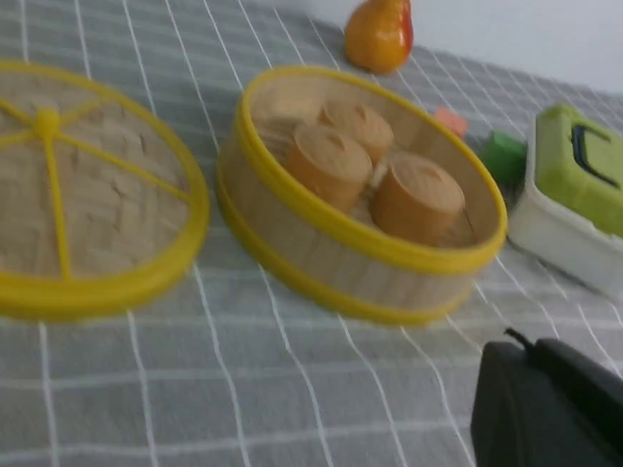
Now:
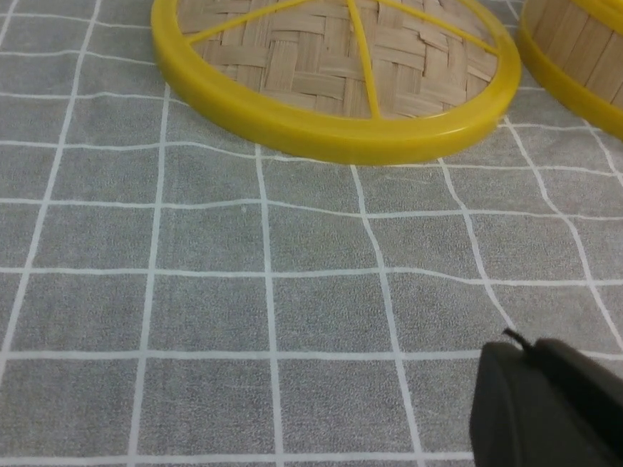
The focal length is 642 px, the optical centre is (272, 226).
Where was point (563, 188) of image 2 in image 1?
[232, 341]
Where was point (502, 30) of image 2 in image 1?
[197, 172]
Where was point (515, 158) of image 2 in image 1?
[196, 308]
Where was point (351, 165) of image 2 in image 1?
[40, 324]
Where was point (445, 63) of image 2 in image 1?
[138, 214]
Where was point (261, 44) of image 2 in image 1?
out of view
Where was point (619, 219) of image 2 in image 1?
[273, 367]
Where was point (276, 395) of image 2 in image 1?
out of view
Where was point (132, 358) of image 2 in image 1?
out of view
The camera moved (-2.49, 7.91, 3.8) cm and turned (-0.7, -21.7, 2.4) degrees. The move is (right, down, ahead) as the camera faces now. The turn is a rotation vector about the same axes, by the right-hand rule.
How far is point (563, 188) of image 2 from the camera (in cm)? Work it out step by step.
Same point in image 1: (232, 341)
Lens distortion: small
Corrected for the turn = (232, 341) rotated by (0.7, 21.7, -2.4) degrees = (487, 335)
Parallax in y = 335 - 188 = 147 px
Pixels from centre = 335 - 226 = 109 px
Depth = (focal length × move down - pixels from centre × move ahead) / parallax = (642 × 7.91 - 109 × 3.8) / 147 = (5078.22 - 414.2) / 147 = 4664.02 / 147 = 31.7 cm
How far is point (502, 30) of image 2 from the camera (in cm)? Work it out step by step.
Same point in image 1: (197, 172)
Lens distortion: small
Corrected for the turn = (197, 172) rotated by (0.7, 21.7, -2.4) degrees = (442, 160)
Parallax in y = 160 - 30 = 130 px
Pixels from centre = 160 - 226 = -66 px
Depth = (focal length × move down - pixels from centre × move ahead) / parallax = (642 × 7.91 - (-66) × 3.8) / 130 = (5078.22 - (-250.8)) / 130 = 5329.02 / 130 = 41.0 cm
